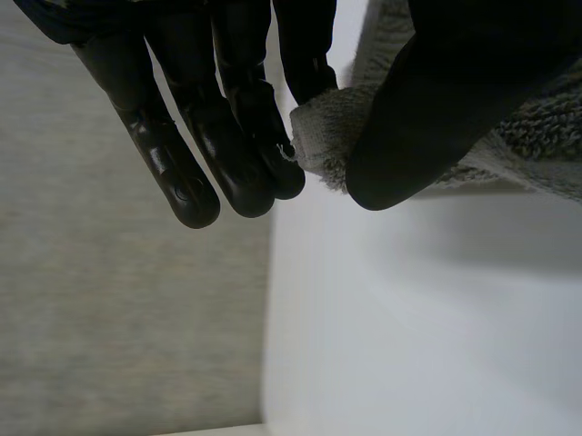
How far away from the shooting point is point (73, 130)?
0.515m

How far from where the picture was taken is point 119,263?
0.535 meters

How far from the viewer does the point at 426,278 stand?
234mm

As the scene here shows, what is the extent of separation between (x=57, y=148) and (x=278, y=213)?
1.104 feet

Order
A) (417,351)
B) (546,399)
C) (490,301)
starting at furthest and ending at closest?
(417,351)
(490,301)
(546,399)

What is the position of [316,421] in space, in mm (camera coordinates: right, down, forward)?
(27, 214, 379)

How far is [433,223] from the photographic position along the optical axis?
0.762 feet

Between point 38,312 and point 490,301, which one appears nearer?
point 490,301

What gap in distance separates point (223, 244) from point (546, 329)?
48.5cm

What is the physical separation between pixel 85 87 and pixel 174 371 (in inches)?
17.84

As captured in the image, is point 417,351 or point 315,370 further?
point 315,370

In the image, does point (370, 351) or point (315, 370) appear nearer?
point (370, 351)

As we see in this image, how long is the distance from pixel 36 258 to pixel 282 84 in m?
0.466

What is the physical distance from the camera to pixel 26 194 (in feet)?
1.625

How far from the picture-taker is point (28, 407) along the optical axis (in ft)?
1.628

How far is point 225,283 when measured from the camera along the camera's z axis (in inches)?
23.13

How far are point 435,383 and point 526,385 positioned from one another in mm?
63

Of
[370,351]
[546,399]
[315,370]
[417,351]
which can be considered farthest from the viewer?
[315,370]

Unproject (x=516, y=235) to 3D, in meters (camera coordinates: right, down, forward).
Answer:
(0.111, 0.007, 0.176)

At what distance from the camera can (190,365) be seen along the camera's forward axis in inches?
22.41

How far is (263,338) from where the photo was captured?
0.608 meters

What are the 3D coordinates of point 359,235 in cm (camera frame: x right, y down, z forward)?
(6.1, 1.3, 32.1)

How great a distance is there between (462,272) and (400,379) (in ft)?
0.314
